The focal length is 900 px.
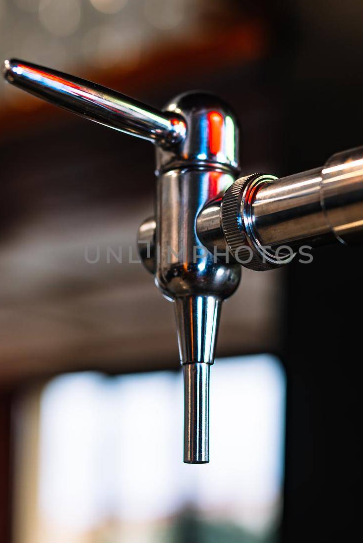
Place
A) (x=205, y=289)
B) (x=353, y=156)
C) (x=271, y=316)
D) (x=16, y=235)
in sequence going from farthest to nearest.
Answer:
(x=271, y=316) > (x=16, y=235) > (x=205, y=289) > (x=353, y=156)

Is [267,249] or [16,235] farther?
[16,235]

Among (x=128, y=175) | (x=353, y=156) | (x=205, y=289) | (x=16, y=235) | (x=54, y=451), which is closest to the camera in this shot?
(x=353, y=156)

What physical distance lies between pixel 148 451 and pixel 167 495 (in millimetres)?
244

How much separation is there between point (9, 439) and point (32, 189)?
3.65 metres

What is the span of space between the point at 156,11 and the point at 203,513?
11.8ft

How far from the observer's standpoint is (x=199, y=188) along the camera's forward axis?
1.13 feet

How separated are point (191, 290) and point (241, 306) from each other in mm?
2503

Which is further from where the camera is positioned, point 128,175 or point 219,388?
point 219,388

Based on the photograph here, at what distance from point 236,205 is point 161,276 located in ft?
0.17

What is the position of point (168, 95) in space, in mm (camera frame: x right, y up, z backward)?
(-16, 221, -1124)

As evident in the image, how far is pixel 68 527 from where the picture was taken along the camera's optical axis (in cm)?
482

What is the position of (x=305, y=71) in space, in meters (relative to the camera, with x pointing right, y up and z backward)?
(0.13, 0.21, -0.94)

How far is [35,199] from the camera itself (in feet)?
5.23

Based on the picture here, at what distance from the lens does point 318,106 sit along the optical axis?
3.01 ft

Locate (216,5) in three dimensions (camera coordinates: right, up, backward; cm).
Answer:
(4, 32, -109)

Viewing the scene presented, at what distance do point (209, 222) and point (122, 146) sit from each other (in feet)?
2.94

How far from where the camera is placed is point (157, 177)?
0.36m

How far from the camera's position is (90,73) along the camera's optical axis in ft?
3.84

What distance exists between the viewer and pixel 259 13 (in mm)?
978

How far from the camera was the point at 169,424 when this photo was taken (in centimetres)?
453

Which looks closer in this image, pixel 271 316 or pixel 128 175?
pixel 128 175

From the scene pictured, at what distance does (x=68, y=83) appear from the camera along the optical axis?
311 mm
